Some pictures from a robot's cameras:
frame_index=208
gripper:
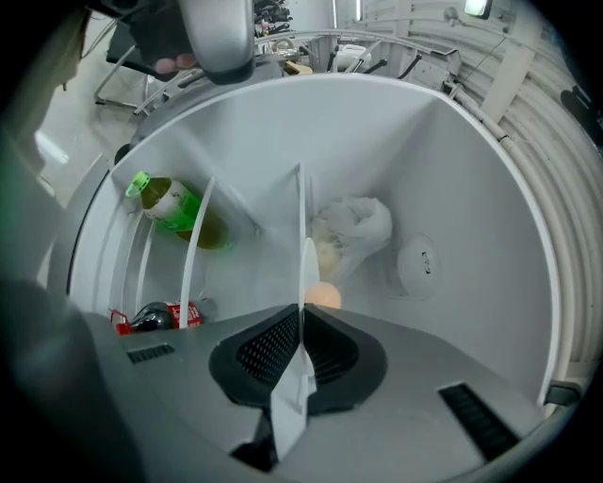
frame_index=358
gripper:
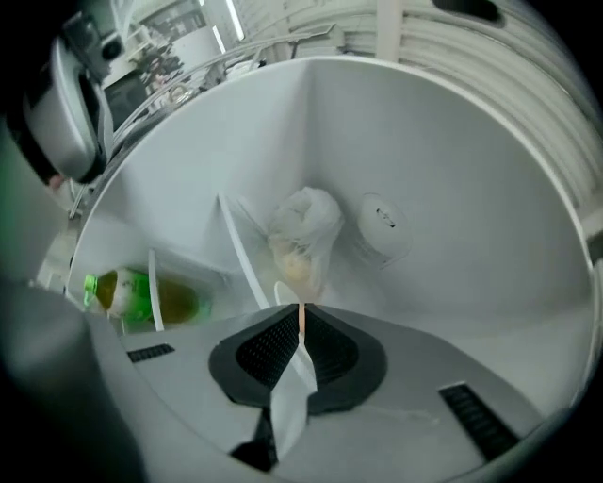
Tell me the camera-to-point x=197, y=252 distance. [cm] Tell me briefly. I'd say 31.5 cm.
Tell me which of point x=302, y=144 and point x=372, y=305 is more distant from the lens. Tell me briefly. That would be point x=372, y=305.
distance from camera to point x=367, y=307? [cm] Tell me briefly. Estimated at 35.4 cm.
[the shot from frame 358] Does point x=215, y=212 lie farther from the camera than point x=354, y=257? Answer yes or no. no
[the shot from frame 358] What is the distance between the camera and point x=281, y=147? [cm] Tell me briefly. Roughly 23.7 cm.
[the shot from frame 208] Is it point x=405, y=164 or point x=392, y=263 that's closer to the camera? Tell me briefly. Point x=405, y=164 sits closer.
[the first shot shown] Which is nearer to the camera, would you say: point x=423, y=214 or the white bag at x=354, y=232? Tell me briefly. Point x=423, y=214, by the look of it.
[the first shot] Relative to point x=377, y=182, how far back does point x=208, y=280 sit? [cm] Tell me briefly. My estimate is 15.2 cm.
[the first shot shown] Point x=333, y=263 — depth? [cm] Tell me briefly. Around 36.4 cm.
